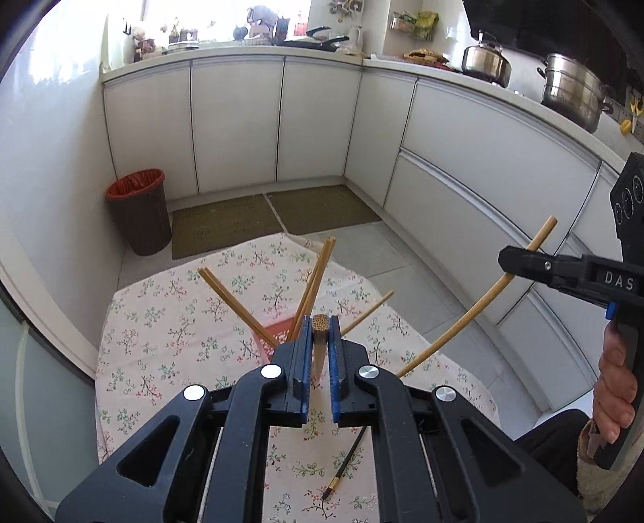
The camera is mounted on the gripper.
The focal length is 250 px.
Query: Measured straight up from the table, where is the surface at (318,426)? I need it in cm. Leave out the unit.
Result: 0.0
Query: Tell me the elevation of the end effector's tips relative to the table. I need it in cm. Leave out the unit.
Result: 28.0
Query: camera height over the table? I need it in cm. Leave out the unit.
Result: 39.5
